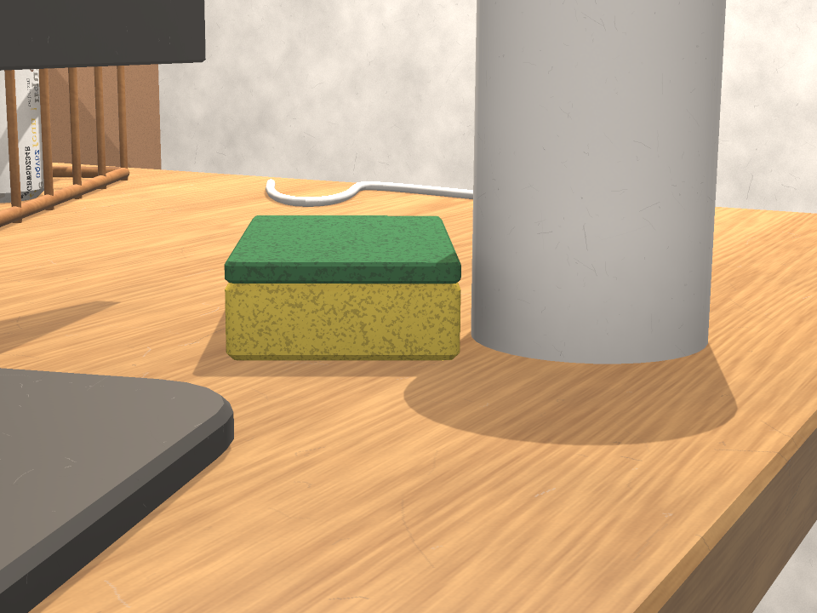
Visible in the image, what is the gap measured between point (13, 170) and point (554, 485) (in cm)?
43.8

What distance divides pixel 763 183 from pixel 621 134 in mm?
704

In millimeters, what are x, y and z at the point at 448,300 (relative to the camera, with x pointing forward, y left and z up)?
(368, -11, 2)

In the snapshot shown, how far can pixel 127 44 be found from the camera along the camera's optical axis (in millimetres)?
412

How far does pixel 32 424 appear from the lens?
0.274m

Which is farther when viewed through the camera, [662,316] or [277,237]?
[277,237]

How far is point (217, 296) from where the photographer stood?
0.463m

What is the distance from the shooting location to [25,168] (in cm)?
71.9

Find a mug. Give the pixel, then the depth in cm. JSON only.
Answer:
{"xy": [595, 177], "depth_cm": 36.1}

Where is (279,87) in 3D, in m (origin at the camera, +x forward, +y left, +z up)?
(1.224, 0.119, 0.201)

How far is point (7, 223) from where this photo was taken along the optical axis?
2.041 ft

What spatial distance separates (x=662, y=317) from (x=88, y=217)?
374 mm

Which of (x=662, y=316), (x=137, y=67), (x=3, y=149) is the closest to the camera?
(x=662, y=316)

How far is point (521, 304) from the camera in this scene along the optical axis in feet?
1.235

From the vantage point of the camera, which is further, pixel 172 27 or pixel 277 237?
pixel 172 27

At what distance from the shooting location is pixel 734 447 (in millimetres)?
296

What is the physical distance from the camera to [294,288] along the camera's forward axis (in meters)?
0.367

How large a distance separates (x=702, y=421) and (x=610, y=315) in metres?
0.060
